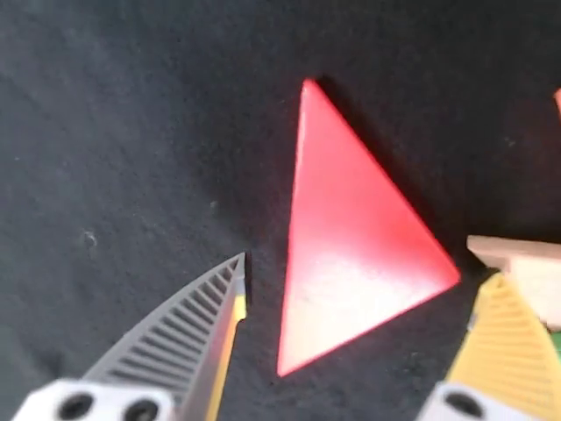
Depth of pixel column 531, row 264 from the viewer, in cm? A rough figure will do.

Its depth is about 10 cm.

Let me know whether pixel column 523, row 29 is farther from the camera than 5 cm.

yep

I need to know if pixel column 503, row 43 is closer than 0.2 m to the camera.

yep

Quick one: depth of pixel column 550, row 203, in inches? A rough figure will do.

Approximately 4 in.

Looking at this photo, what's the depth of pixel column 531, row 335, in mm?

About 90 mm.

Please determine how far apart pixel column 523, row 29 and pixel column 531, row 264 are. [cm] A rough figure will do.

Approximately 6 cm.

